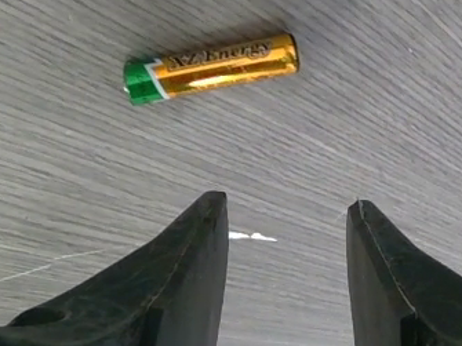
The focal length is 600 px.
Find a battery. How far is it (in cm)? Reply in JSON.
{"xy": [166, 76], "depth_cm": 14.7}
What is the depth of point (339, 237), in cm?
24.4
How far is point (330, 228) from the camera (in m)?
0.235
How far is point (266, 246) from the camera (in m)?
0.232
